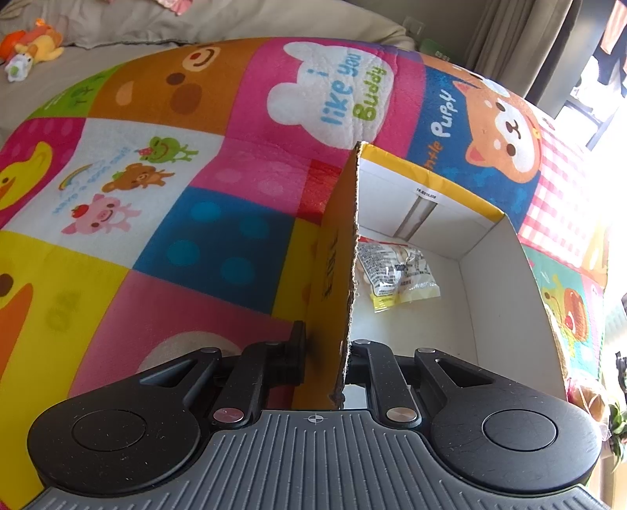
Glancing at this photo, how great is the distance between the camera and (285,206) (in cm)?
24.9

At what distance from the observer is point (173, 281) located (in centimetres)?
17.4

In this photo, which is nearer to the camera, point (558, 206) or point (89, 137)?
point (89, 137)

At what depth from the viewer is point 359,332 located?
0.181 m

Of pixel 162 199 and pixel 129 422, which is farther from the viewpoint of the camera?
pixel 162 199

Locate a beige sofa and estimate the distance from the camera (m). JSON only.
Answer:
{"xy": [117, 51], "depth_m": 0.601}

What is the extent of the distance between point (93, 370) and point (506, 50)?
0.939 meters

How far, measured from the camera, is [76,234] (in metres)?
0.172

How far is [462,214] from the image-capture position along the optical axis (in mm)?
225

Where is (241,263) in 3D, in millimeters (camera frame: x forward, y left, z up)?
(199, 51, -3)

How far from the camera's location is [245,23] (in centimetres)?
65.4

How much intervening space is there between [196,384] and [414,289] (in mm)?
179

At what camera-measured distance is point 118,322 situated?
0.143m

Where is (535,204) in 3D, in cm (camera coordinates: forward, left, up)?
(32.2, -30.9, 7.8)

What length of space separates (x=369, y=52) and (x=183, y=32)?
783 millimetres

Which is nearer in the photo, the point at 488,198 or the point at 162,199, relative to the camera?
the point at 162,199

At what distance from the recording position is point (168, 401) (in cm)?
6.1

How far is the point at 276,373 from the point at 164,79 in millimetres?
338
